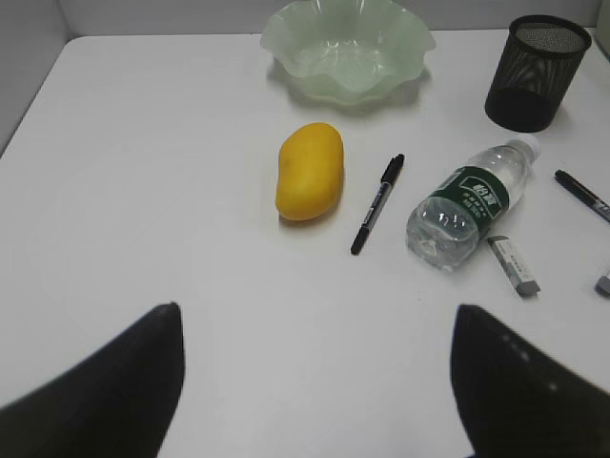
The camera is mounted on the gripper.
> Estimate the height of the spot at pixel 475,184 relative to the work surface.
It's 5.7 cm up.
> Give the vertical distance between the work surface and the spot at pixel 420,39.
Its height is 4.4 cm.
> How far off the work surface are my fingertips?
The tips are 23.3 cm up.
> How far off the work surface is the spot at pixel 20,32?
It's 6.3 cm up.
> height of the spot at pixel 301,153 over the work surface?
It's 4.9 cm up.
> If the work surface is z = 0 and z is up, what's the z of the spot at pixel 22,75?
It's 2.7 cm up.
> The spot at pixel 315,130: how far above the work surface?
Its height is 5.0 cm.
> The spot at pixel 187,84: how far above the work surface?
It's 0.0 cm up.
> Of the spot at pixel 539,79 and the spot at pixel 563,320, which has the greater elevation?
It's the spot at pixel 539,79.
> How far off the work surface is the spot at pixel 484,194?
Its height is 5.5 cm.
